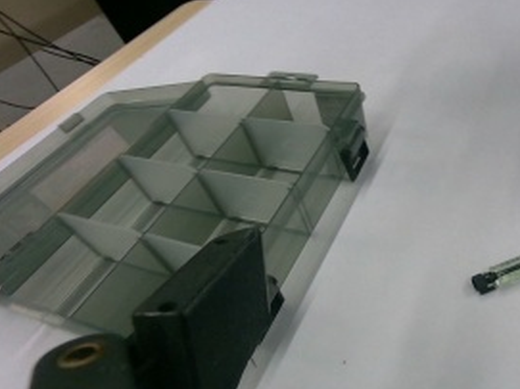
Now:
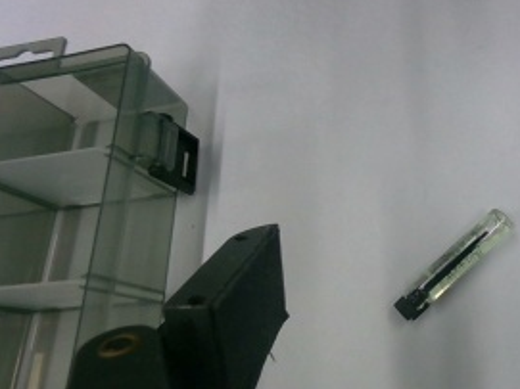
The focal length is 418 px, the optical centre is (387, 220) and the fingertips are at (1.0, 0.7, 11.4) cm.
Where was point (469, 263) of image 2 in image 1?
out of view
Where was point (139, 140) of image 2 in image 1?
[344, 133]
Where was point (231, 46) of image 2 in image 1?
[407, 111]
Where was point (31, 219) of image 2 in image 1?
[243, 169]
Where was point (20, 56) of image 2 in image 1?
[287, 78]
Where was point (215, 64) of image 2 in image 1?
[393, 118]
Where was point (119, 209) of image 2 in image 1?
[310, 177]
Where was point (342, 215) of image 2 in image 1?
[450, 219]
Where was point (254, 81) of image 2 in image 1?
[416, 132]
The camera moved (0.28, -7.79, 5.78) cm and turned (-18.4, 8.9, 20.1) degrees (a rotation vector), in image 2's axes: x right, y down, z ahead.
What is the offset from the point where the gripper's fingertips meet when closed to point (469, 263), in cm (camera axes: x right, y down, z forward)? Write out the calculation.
In image 1: out of view, so can't triangulate
Estimated depth ≈ 15.2 cm
Right of the camera = (x - centre x) * depth / focal length = (469 - 387) * 15.2 / 418 = 3.0 cm
Down from the camera = (y - centre y) * depth / focal length = (263 - 220) * 15.2 / 418 = 1.6 cm
From the fingertips = (right, down, depth) - fingertips = (3.0, 1.6, 15.2) - (1.0, 0.7, 11.4) = (2.0, 0.9, 3.8) cm
Would the fingertips close on that exact spot? no
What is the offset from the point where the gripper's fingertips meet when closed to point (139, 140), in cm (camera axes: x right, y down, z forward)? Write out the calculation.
In image 1: (344, 133)
Lens distortion: small
Corrected for the turn = (344, 133) rotated by (18.4, -8.9, -20.1) degrees = (210, 11)
Parallax in y = 11 - 140 = -129 px
Pixels from centre = 11 - 220 = -209 px
Depth = (focal length * move down - pixels from centre * move ahead) / parallax = (418 * (-7.79) - (-209) * 5.78) / (-129) = (-3256.22 - (-1208.02)) / (-129) = -2048.2 / (-129) = 15.9 cm
Right of the camera ≈ -9.6 cm
Down from the camera ≈ -3.1 cm
From the fingertips = (right, down, depth) - fingertips = (-9.6, -3.1, 15.9) - (1.0, 0.7, 11.4) = (-10.6, -3.8, 4.5) cm
Would the fingertips close on that exact spot? no
